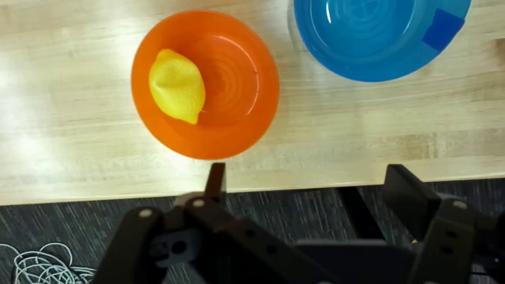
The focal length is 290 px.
(1) quick one: x, y, z of the yellow lemon from the camera in centimeters? axes x right, y down, z forward.
Solution: (-6.2, -4.9, 23.4)
